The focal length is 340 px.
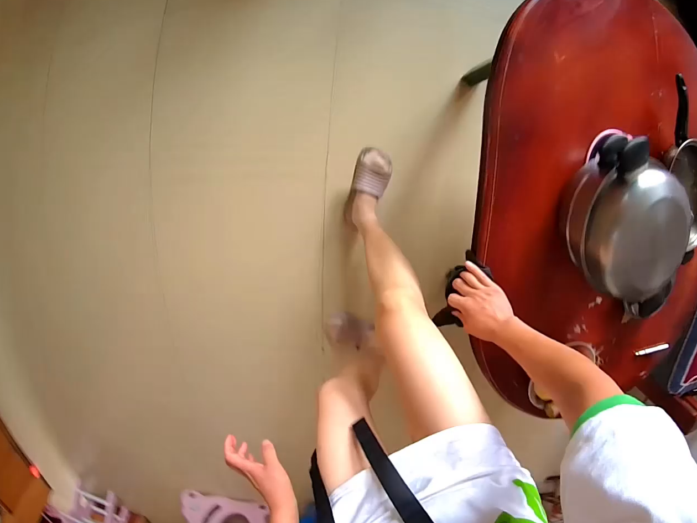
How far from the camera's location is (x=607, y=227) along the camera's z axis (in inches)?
15.78

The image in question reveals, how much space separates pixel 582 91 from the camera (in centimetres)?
46.5

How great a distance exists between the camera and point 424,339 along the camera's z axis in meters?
0.523

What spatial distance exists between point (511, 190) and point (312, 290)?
748 mm

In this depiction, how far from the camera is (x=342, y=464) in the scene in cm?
52.9

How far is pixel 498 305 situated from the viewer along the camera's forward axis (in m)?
0.525

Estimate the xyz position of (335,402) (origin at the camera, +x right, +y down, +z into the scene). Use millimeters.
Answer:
(-30, 282, 642)

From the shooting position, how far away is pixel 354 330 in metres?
1.100

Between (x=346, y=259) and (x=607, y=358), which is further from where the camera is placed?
(x=346, y=259)

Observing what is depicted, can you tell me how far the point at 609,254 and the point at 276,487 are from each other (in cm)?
61.0

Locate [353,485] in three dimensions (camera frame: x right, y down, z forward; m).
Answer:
(0.000, 0.357, 0.459)

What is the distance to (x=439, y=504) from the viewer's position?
337 mm

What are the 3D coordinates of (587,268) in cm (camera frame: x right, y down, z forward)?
(39.5, 0.8, 46.5)

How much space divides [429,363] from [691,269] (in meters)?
0.780

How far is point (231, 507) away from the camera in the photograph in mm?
1416

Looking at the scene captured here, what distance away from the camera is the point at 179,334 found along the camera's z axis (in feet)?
4.122

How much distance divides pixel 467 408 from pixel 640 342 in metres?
0.629

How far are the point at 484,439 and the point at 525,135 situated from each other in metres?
0.488

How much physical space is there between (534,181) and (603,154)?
139 mm
